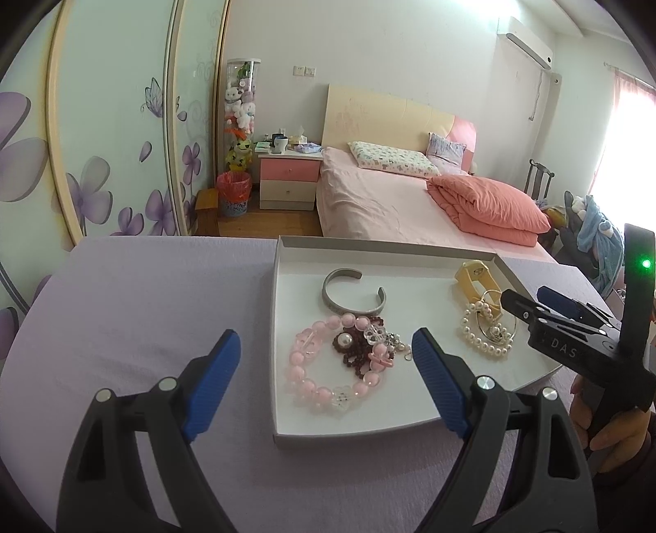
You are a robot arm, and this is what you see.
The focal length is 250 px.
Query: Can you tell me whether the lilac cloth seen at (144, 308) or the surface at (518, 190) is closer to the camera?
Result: lilac cloth seen at (144, 308)
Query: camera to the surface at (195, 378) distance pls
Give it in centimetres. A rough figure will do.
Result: 7
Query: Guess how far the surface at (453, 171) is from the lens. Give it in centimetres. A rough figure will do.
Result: 186
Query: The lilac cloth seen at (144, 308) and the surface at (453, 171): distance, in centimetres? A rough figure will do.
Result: 226
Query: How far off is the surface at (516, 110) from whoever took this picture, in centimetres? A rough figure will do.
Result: 179
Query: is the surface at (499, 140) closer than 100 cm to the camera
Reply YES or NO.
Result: NO.
